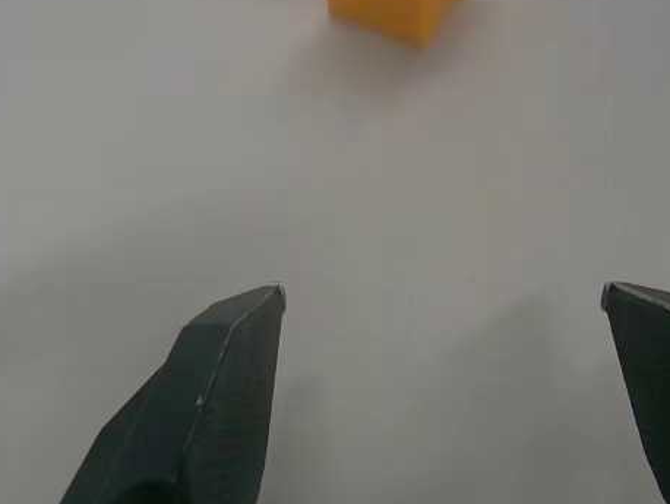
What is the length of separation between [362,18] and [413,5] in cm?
1.8

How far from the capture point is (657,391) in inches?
3.07

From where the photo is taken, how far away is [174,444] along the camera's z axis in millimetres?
61

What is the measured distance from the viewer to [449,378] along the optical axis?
0.10m

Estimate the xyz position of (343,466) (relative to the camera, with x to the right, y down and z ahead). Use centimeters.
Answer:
(0.1, 3.5, 9.4)

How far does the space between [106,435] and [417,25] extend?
125 mm

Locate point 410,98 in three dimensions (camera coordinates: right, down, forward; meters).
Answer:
(0.019, -0.039, 0.147)

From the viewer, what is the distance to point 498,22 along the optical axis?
0.515ft

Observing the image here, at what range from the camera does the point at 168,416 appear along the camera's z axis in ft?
0.21

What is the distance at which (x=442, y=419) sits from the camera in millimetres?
99

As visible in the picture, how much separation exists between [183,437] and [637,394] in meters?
0.07

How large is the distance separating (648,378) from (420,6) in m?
0.10

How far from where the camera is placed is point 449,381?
0.336 feet

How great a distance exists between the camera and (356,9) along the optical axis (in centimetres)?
15.7

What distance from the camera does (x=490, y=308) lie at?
109mm

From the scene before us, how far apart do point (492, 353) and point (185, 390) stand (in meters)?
0.06

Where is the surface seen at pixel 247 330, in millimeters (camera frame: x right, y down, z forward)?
(-12, 11, 80)
